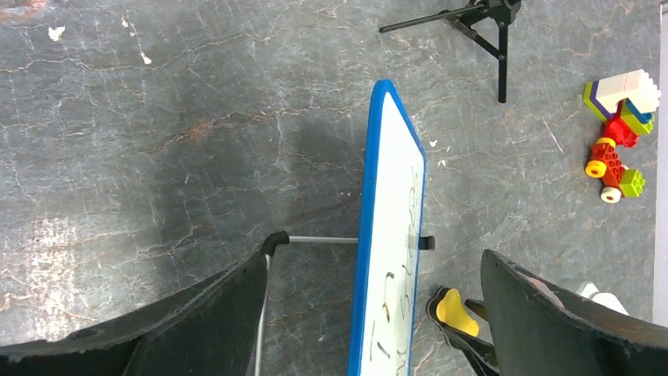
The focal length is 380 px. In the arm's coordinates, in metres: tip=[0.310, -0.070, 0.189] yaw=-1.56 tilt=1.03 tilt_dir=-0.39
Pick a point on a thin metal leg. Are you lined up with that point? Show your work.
Thin metal leg: pixel (309, 240)
Where the gripper would land, going straight down: (251, 240)
Gap right in the picture ≈ 0.048 m
Gap up in the picture ≈ -0.002 m
Picture right, in the arm's axes = (cos(yaw), sin(yaw)) = (cos(-1.56), sin(-1.56)) = (0.011, -1.000)
Picture up, in the arm's axes = (-sin(yaw), cos(yaw)) = (1.000, 0.011)
Move = gap right × picture right + gap up × picture up = 0.048 × (0.011, -1.000) + (-0.002) × (1.000, 0.011) = (-0.001, -0.048) m
Target = tip + move = (0.310, -0.070) + (-0.001, -0.048) = (0.309, -0.118) m
Length of the move = √((-0.001)² + (-0.048)²) = 0.048 m
Lined up (within 0.02 m)? 0.048 ≥ 0.02, so no
